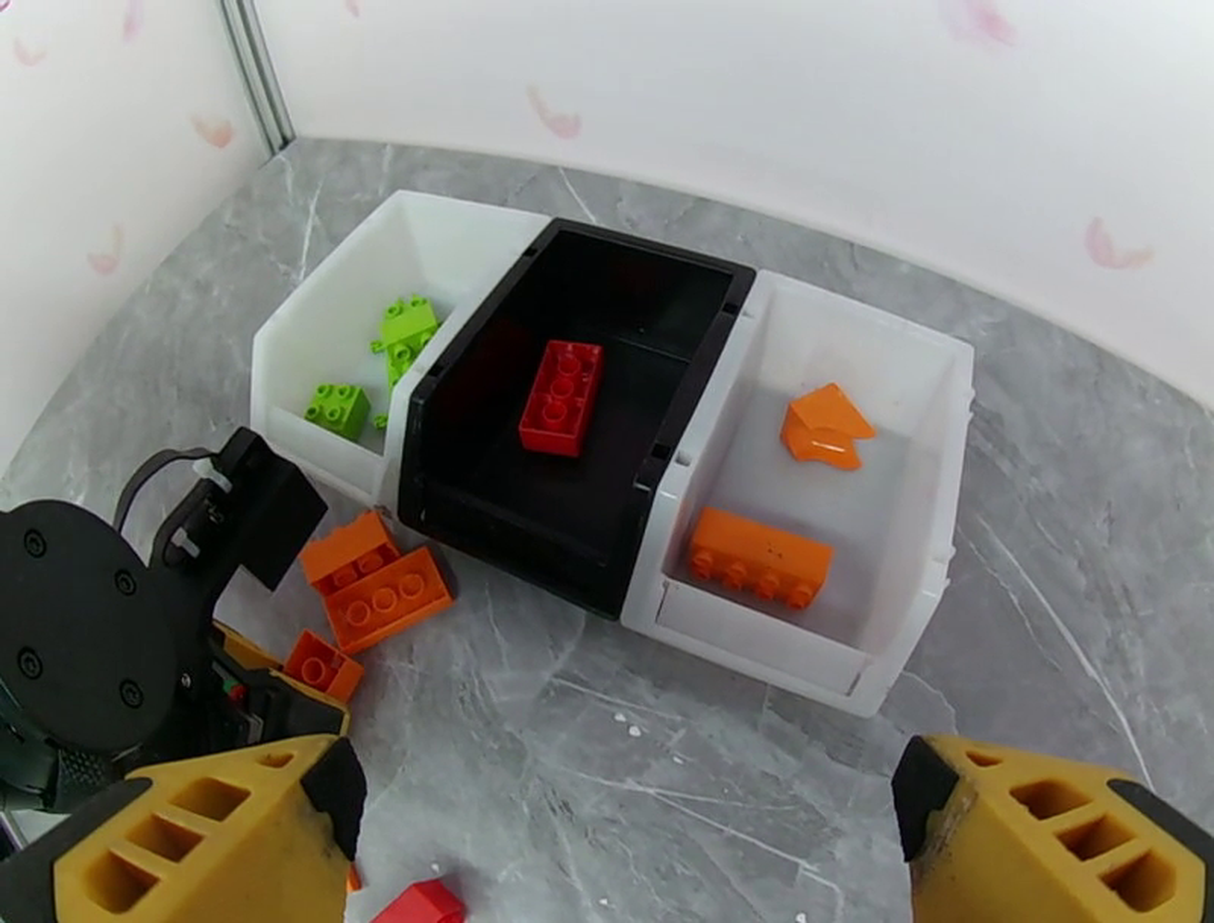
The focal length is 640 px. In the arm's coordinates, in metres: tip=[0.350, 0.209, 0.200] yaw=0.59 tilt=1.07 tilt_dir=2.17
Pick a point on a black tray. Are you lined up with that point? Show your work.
Black tray: pixel (486, 526)
Spot straight below the gripper: (643, 817)
Offset right in the image ≈ -0.069 m
Offset up in the image ≈ 0.127 m
Image right, in the arm's axes = (cos(yaw), sin(yaw)) = (cos(0.59), sin(0.59)) = (0.831, 0.556)
Image up, in the arm's axes = (-sin(yaw), cos(yaw)) = (-0.556, 0.831)
Move = offset right × image right + offset up × image up = -0.069 × (0.831, 0.556) + 0.127 × (-0.556, 0.831) = (-0.128, 0.067) m
New position = tip + move = (0.350, 0.209) + (-0.128, 0.067) = (0.222, 0.276) m
Length of the move = √((-0.128)² + 0.067²) = 0.144 m
Lined up (within 0.02 m)? 0.144 ≥ 0.02, so no
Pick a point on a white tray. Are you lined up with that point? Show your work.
White tray: pixel (327, 328)
Spot straight below the gripper: (643, 817)
Offset right in the image ≈ -0.186 m
Offset up in the image ≈ 0.257 m
Image right, in the arm's axes = (cos(yaw), sin(yaw)) = (cos(0.59), sin(0.59)) = (0.831, 0.556)
Image up, in the arm's axes = (-sin(yaw), cos(yaw)) = (-0.556, 0.831)
Move = offset right × image right + offset up × image up = -0.186 × (0.831, 0.556) + 0.257 × (-0.556, 0.831) = (-0.297, 0.110) m
New position = tip + move = (0.350, 0.209) + (-0.297, 0.110) = (0.053, 0.319) m
Length of the move = √((-0.297)² + 0.110²) = 0.317 m
Lined up (within 0.02 m)? 0.317 ≥ 0.02, so no
